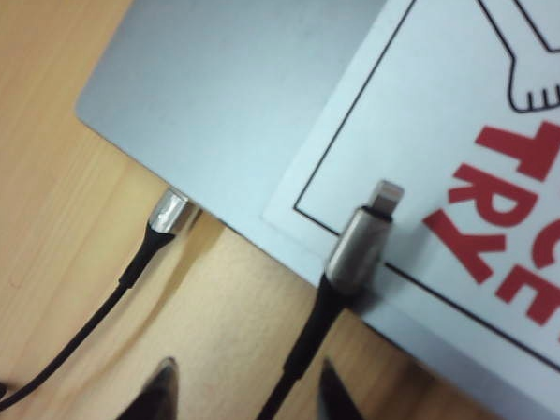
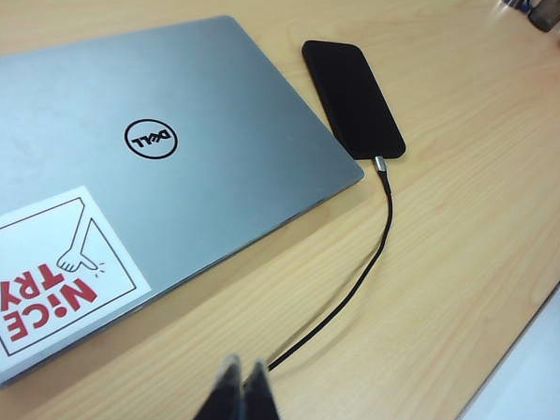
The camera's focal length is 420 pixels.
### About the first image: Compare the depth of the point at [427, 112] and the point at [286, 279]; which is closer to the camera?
point at [427, 112]

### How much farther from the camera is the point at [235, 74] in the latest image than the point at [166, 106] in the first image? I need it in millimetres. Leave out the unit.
249

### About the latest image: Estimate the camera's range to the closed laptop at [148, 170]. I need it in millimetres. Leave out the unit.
325

